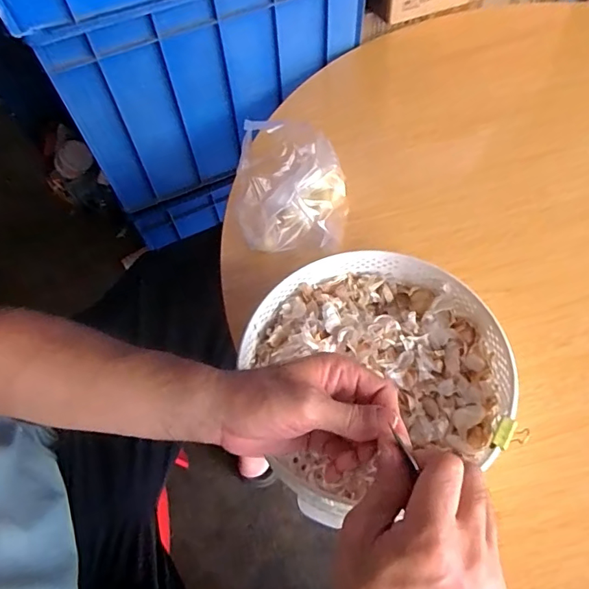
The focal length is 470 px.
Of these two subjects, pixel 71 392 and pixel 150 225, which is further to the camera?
pixel 150 225

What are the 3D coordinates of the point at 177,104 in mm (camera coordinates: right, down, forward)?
(-181, -294, 721)

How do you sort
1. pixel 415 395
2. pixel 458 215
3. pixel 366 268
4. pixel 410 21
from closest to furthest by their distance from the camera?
pixel 415 395 < pixel 366 268 < pixel 458 215 < pixel 410 21

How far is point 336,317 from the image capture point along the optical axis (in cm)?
45.9

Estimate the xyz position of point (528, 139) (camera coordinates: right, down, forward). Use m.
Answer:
(0.316, -0.208, 0.629)

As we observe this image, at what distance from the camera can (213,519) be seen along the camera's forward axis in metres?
0.885

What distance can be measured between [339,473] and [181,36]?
593mm

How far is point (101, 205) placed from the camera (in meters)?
1.236

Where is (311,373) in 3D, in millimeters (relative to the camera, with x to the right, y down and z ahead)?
(11, 53, 312)

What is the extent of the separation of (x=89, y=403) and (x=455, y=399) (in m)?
0.308

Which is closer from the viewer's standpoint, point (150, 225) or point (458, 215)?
point (458, 215)

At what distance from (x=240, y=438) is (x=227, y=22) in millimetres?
569

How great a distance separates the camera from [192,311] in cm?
58.7

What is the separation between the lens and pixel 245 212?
575 millimetres

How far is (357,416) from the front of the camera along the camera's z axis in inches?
11.75

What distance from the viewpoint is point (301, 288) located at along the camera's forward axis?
1.585 feet

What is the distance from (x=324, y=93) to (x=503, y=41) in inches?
13.77

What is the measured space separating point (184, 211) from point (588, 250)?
637 millimetres

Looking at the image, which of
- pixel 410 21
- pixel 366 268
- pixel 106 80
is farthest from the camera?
pixel 410 21

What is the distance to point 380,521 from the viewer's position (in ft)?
0.880

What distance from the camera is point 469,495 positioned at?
26.2cm

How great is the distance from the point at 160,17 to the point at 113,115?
0.157 m

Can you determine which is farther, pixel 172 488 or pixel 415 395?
pixel 172 488
